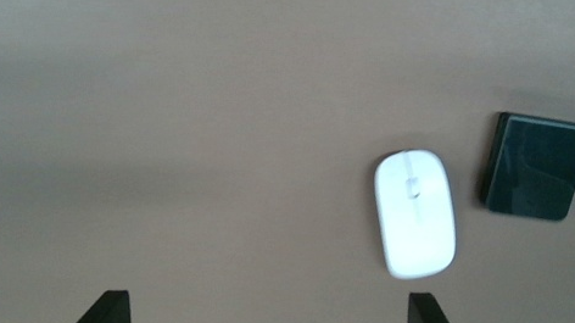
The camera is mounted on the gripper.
Q1. To drag the mouse away from the phone, should I pull it rightward in the picture?
A1. no

Q2. From the camera's view, to catch the mouse before it topples sideways into the phone, put the support on its left or right side?
A2. right

